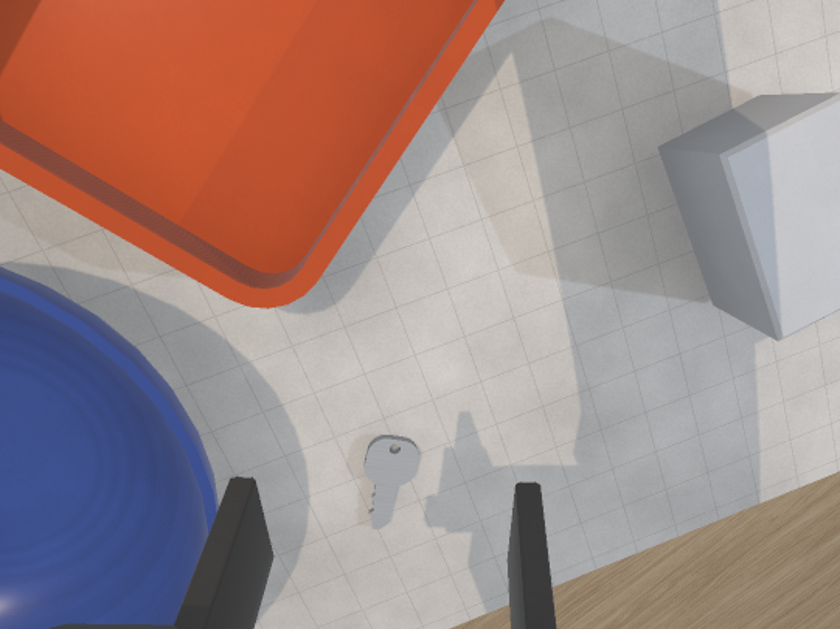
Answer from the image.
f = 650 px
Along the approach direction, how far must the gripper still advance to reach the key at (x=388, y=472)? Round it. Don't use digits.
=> Ten centimetres
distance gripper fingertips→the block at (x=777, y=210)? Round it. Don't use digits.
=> Fifteen centimetres
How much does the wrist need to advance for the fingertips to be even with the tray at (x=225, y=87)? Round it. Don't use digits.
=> Thirteen centimetres
